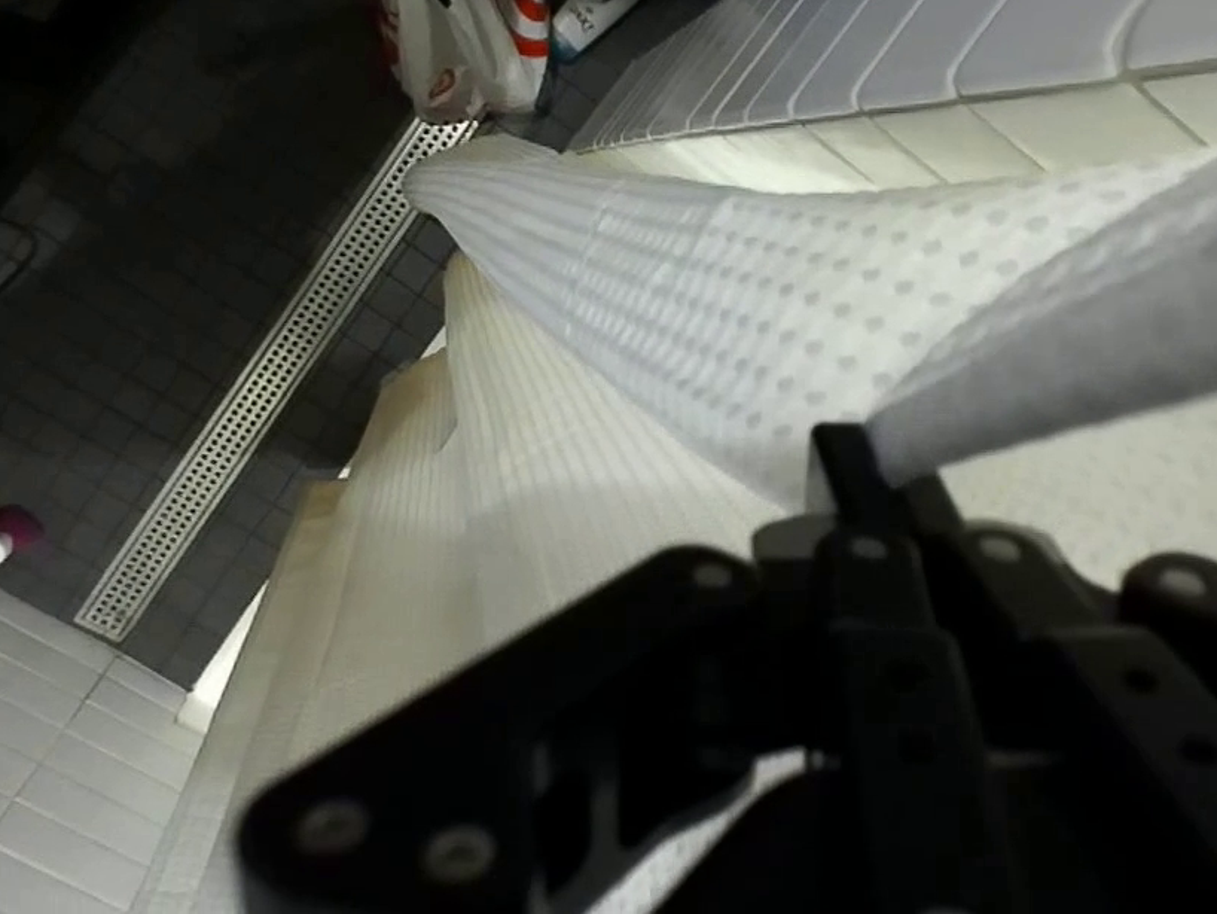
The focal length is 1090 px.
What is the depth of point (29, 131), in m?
1.356
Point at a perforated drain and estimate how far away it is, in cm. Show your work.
Location: (353, 256)
Edges: (98, 633), (443, 126)
Apparent span = √((443 - 98)² + (633 - 126)²) = 613 px
True span ≈ 83.9 cm
Distance from the camera = focal length · true span / apparent span = 1090 · 83.9 / 613 = 149.2 cm
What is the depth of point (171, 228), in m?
1.403
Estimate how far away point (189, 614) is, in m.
1.520
